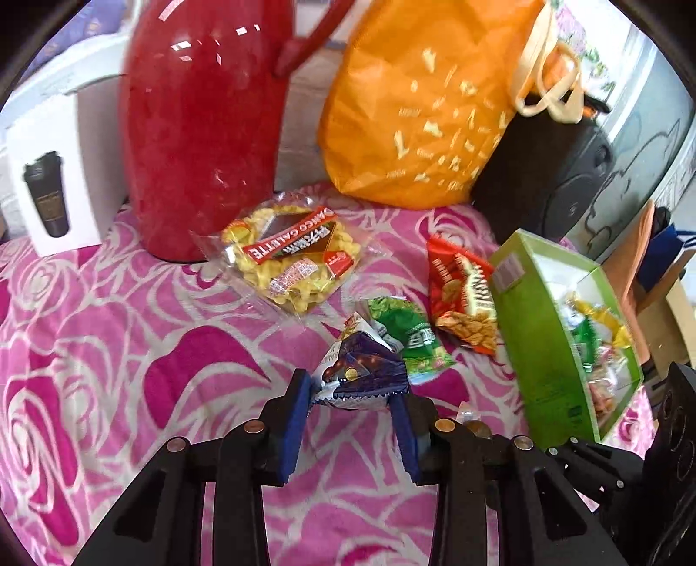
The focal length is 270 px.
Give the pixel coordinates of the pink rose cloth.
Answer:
(109,327)

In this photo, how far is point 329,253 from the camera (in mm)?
168

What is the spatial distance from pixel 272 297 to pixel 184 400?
8.0 centimetres

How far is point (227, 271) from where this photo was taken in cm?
17.4

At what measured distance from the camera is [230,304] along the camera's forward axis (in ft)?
0.526

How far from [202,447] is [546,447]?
244mm

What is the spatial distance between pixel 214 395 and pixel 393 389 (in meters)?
0.096

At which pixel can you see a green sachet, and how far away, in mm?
(409, 335), 153 mm

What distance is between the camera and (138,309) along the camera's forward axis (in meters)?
0.136

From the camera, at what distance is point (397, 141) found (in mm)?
180

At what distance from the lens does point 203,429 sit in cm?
11.5

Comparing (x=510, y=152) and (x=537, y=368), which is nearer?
(x=537, y=368)

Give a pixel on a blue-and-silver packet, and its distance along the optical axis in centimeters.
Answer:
(361, 375), 10.9 centimeters

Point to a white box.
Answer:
[57,174]

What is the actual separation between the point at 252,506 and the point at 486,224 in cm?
38.1

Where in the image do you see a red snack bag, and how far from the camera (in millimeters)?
(461, 296), 183 millimeters

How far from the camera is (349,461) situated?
13.1 centimetres

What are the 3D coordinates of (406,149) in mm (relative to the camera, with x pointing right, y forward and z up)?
(47, 192, 127)

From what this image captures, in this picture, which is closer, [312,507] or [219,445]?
[219,445]

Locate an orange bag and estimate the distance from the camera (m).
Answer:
(418,100), 0.161 m

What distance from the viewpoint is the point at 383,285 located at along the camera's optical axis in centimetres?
20.8

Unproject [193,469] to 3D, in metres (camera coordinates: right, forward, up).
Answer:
(-0.047, 0.060, -0.050)

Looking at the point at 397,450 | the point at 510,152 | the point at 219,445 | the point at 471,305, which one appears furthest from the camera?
the point at 510,152
